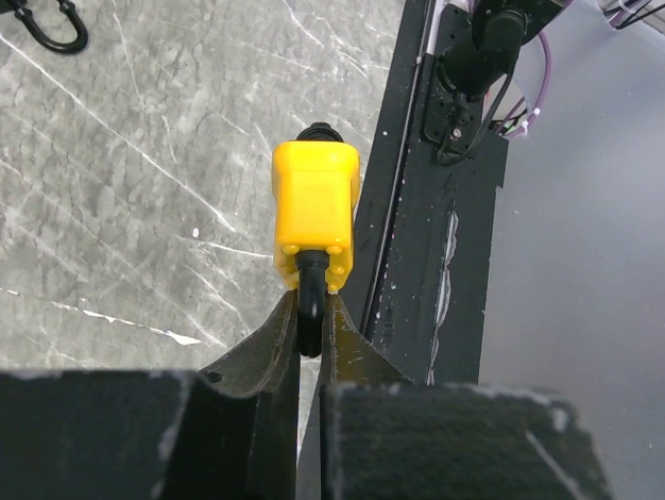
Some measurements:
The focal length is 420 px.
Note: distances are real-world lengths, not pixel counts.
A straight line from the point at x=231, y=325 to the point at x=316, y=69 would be 27.1 cm long.
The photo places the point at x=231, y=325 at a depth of 33.9 cm.
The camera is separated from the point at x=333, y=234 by 11.9 cm.
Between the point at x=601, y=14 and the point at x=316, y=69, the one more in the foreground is the point at x=316, y=69.
